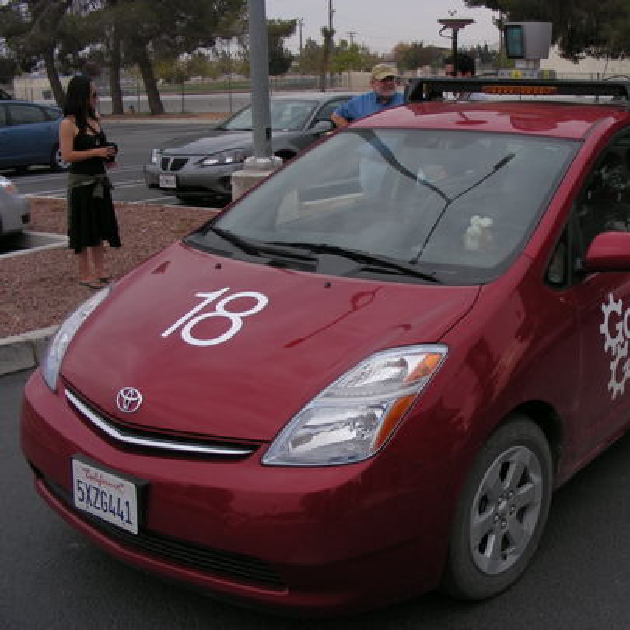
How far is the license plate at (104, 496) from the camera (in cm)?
269.2
